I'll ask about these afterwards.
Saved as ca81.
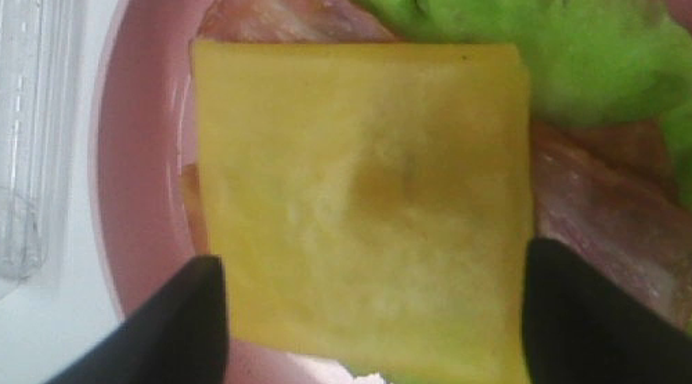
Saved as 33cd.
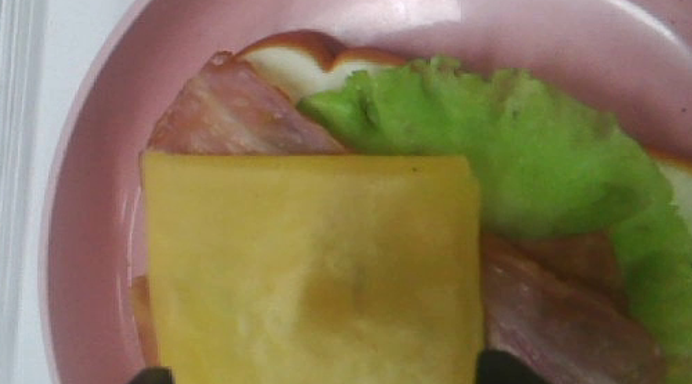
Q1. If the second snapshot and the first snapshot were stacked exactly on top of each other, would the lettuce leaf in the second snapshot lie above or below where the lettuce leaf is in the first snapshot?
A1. below

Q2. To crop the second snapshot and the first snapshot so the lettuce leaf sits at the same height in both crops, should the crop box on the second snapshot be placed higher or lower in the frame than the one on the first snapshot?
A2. lower

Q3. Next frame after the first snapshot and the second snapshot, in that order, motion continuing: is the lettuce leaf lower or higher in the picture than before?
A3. lower

